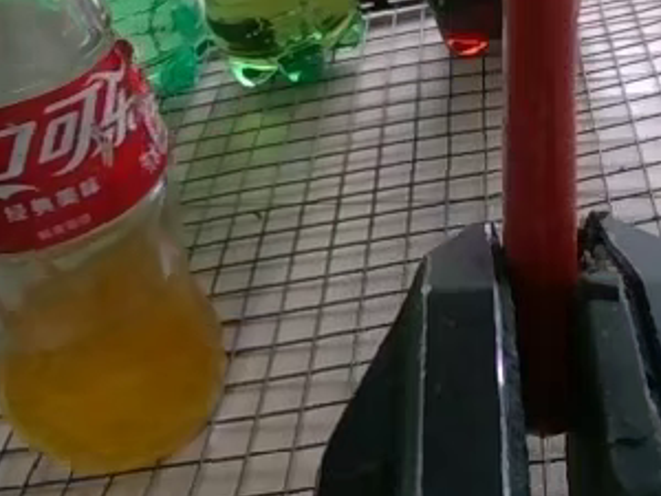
How far is the point at (351, 459) from me, looking through this camera? (in mm) A rough figure will do. 66 mm
Of the point at (137, 477) and the point at (439, 91), which one is farther from the camera? the point at (439, 91)
ok so the point at (197, 69) and the point at (545, 139), which one is further away from the camera in this shot the point at (197, 69)
What's the straight distance from the point at (351, 459) over to the point at (551, 122)? (in mm) A rough figure will do. 35 mm
Work out how far the point at (285, 481) is from the camera's viewpoint. (in mm) A rough figure will do. 227 mm
does the camera sit more than 40 mm from the point at (551, 122) yes
From the point at (285, 481), how far is the point at (197, 69)? (in mm) A rough figure will do. 228 mm
